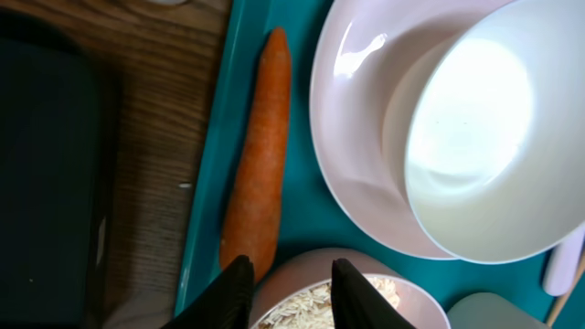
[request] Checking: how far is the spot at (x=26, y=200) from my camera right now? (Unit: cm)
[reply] about 14.8 centimeters
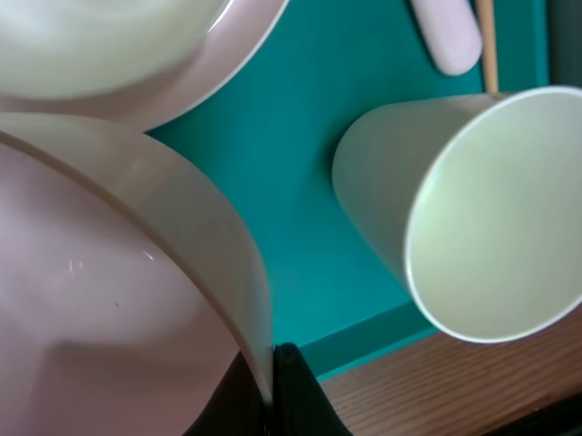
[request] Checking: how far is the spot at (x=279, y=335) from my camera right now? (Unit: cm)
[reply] about 21.2 centimeters
